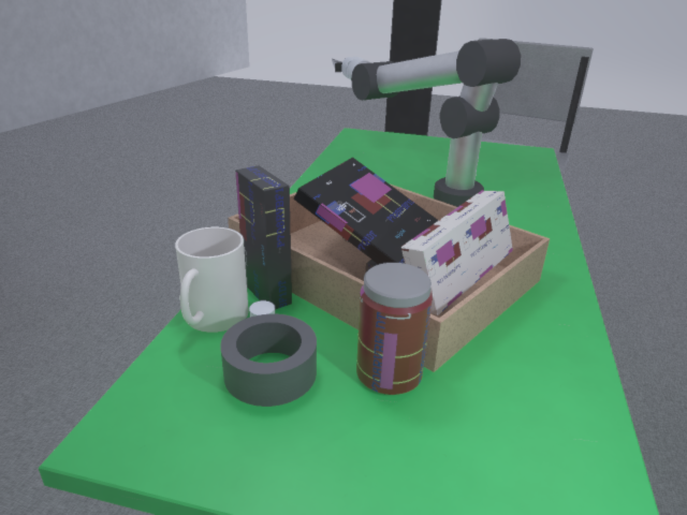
distance camera the mug at 213,278
Answer:
0.684 meters.
What is the distance between the box at 265,234 and the spot at 538,239, measured point to point?
Answer:
0.419 meters.
From the camera, how far is the box at 265,234?
Answer:
0.709 meters.
How much distance separates the camera from the jar at 393,327?
Answer:
0.576 meters.
